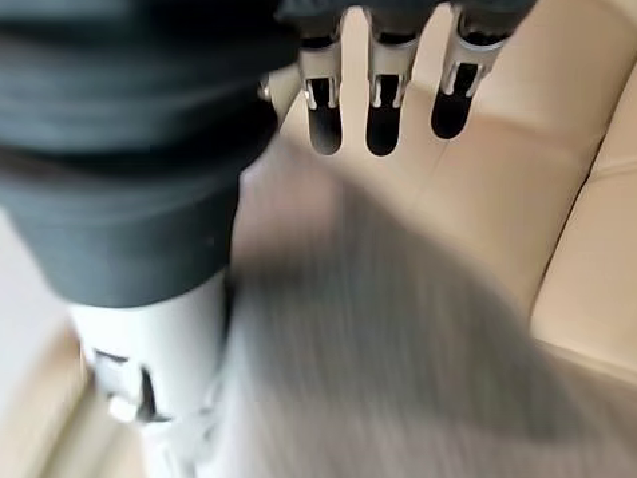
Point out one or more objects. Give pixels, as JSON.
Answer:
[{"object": "cushion", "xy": [402, 370]}]

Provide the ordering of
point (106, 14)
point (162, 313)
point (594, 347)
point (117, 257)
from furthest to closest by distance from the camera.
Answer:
point (594, 347)
point (162, 313)
point (117, 257)
point (106, 14)

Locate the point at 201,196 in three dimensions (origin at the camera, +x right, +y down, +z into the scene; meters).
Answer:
(-0.022, -0.008, 0.079)

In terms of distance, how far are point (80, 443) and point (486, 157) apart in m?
0.547

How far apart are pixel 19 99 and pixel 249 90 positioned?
35mm

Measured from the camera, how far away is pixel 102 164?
6.6cm

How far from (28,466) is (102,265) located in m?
0.482

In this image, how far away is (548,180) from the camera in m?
0.505

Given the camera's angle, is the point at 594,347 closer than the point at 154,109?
No

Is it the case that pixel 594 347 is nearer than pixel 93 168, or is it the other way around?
pixel 93 168

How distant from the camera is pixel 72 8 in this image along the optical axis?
50mm

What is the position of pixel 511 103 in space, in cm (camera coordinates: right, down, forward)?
(22.8, -16.0, 51.1)

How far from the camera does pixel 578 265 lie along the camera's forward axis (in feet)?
1.583

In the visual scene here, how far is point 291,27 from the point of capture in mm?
73

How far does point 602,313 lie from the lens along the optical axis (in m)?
0.434

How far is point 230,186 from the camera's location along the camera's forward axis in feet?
0.295

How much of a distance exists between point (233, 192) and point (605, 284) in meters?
0.466

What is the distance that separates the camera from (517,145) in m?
0.507
